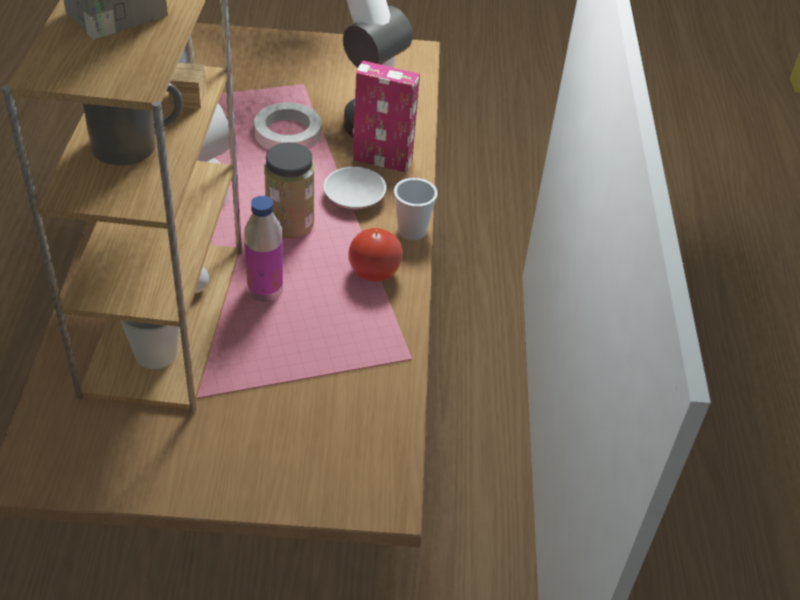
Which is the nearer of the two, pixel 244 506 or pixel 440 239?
pixel 244 506

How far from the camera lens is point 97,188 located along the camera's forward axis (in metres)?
1.210

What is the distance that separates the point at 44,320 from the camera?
7.664 ft

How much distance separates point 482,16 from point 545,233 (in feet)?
4.461

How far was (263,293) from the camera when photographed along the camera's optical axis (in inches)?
60.71

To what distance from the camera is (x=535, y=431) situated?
2.130 metres

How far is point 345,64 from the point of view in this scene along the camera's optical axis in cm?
200.2

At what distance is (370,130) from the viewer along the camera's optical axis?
1748mm

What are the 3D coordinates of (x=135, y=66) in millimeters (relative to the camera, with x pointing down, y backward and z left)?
(-241, -1107, 273)

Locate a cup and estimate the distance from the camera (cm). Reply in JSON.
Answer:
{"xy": [414, 207], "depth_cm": 161.2}

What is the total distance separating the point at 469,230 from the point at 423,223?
0.993 metres

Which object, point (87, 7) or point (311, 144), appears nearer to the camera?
point (87, 7)

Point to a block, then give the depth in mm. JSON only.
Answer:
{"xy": [189, 84], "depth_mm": 1303}

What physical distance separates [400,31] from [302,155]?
300mm

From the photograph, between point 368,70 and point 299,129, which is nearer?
point 368,70

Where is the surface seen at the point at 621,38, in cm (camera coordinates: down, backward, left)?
(-38.3, -157.0, -32.4)

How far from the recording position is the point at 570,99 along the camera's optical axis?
2005 millimetres

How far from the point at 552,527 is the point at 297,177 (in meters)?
0.756

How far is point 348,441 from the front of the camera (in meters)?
1.392
